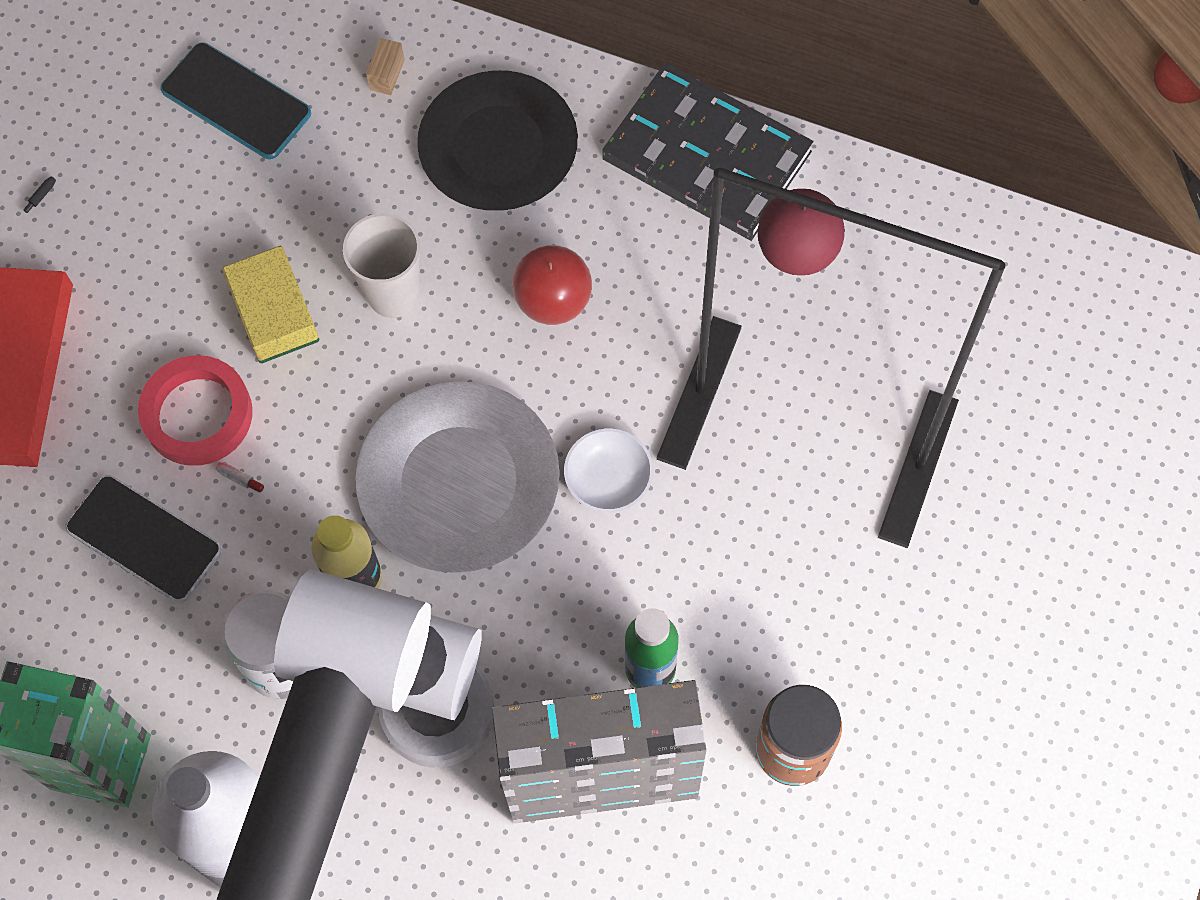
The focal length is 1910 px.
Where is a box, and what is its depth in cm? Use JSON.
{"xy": [600, 751], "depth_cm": 154.2}
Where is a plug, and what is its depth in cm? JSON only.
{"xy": [239, 477], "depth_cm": 183.9}
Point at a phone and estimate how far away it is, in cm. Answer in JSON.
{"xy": [144, 538], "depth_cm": 182.2}
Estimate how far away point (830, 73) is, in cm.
278.0
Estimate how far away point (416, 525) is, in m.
1.825
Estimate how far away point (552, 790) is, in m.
1.610
